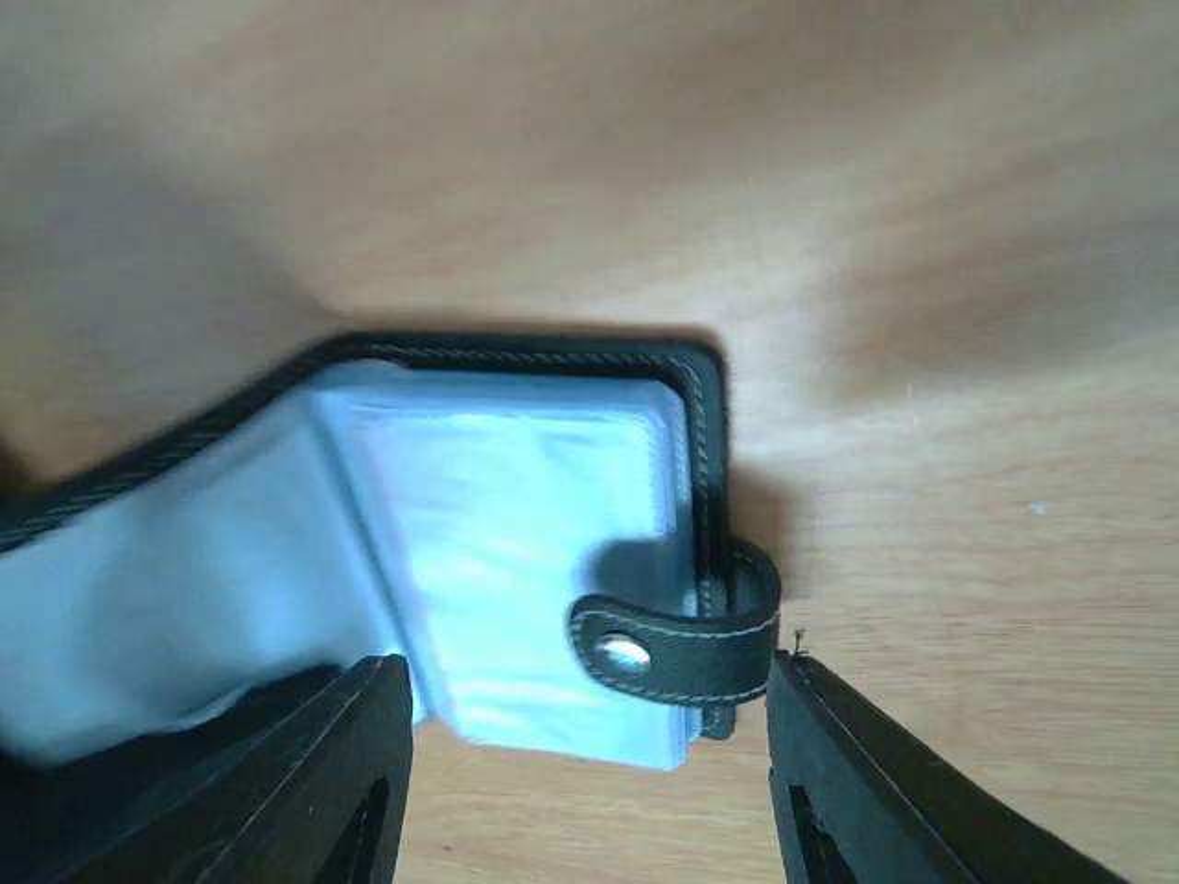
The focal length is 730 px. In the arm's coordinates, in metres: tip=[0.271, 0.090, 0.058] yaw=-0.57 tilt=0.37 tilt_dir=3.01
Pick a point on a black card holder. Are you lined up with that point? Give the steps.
Black card holder: at (706, 662)
Where the gripper would land: (659, 525)
Gap right in the picture ~ 0.012 m
Gap up in the picture ~ -0.019 m
Picture right, in the arm's axes = (cos(yaw), sin(yaw)) = (cos(-0.57), sin(-0.57)) = (0.842, -0.540)
Picture up, in the arm's axes = (-sin(yaw), cos(yaw)) = (0.540, 0.842)
Move = gap right * picture right + gap up * picture up = 0.012 * (0.842, -0.540) + (-0.019) * (0.540, 0.842) = (0.000, -0.022) m
New position = tip + move = (0.271, 0.090) + (0.000, -0.022) = (0.271, 0.068) m
Length of the move = sqrt(0.000**2 + (-0.022)**2) = 0.022 m
Lined up (within 0.02 m)? 0.022 >= 0.02, so no
